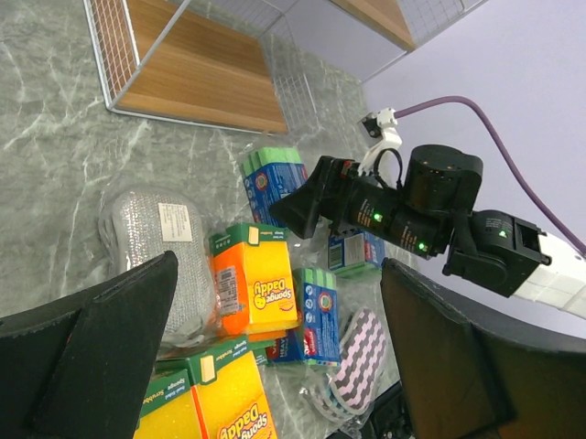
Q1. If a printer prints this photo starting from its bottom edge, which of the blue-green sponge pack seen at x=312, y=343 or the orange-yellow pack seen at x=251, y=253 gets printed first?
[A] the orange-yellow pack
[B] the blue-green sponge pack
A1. B

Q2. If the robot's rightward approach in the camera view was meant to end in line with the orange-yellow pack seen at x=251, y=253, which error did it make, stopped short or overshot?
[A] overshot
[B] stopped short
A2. A

